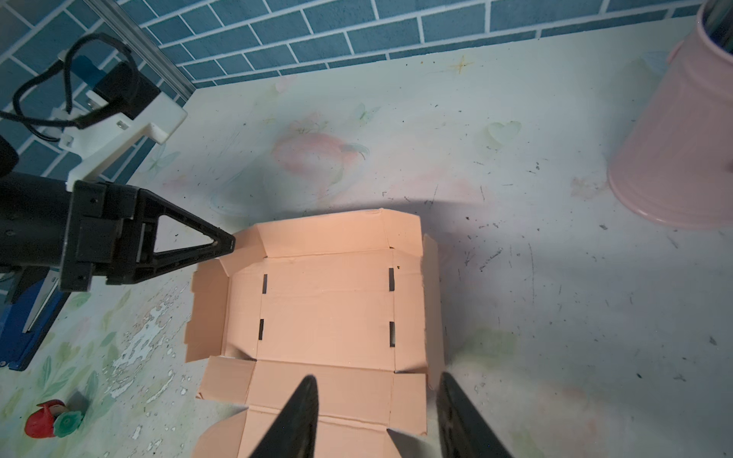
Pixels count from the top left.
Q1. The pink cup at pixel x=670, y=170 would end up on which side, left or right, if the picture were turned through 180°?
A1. left

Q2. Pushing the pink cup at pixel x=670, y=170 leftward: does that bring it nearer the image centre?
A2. yes

